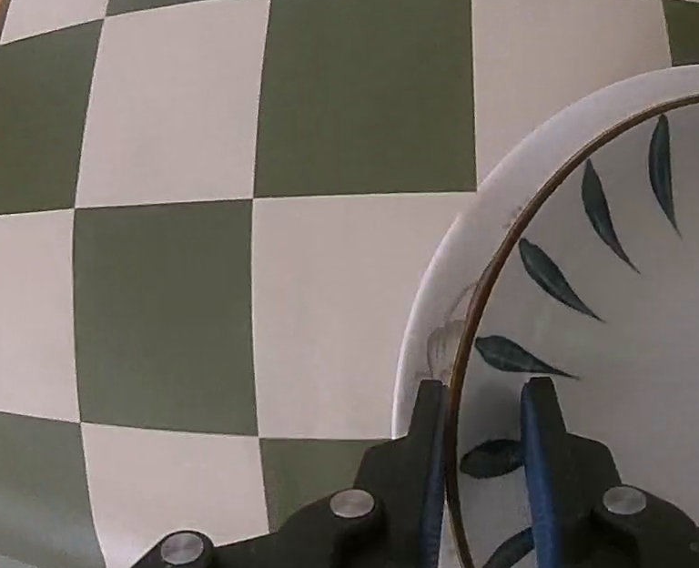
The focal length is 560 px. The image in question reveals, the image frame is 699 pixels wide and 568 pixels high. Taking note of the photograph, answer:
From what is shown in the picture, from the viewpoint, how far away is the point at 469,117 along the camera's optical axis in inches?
6.91

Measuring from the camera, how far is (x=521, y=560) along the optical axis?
0.113m

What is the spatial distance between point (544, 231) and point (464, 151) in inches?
2.50

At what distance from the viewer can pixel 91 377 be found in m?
0.192

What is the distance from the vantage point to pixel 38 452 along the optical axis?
0.640ft

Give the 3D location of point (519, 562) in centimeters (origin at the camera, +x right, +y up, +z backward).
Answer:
(3.5, -6.4, -11.2)

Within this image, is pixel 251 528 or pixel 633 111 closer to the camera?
pixel 633 111

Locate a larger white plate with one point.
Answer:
(469, 268)

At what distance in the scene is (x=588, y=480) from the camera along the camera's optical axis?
0.079m

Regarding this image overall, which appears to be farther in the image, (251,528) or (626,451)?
(251,528)

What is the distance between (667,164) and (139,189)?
0.171 meters

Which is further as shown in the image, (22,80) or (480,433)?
(22,80)

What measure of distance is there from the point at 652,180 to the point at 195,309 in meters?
0.147

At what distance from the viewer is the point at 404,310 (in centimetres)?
17.7

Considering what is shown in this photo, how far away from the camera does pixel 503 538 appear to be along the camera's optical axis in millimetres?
114

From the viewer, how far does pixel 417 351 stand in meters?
0.140

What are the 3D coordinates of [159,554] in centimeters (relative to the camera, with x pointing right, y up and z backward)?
(-3.0, -3.9, -7.3)

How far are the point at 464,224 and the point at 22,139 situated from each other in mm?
186
